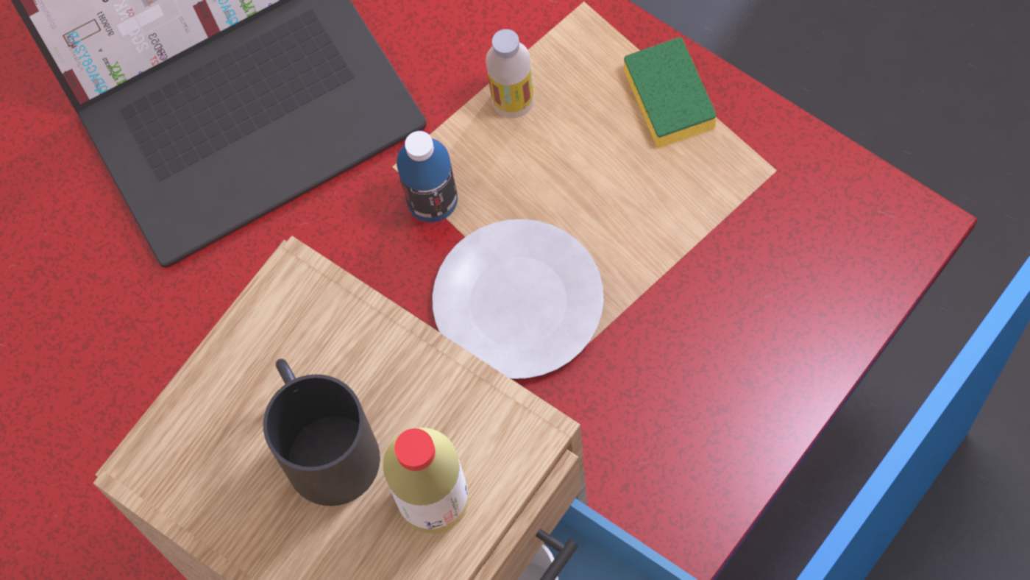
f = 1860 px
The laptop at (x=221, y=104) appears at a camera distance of 2.22 m.
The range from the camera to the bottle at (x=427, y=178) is 2.06 m.
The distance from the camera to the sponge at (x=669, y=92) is 2.17 m.
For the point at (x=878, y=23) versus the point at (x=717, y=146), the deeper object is the point at (x=878, y=23).
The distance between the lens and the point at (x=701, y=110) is 2.16 m.
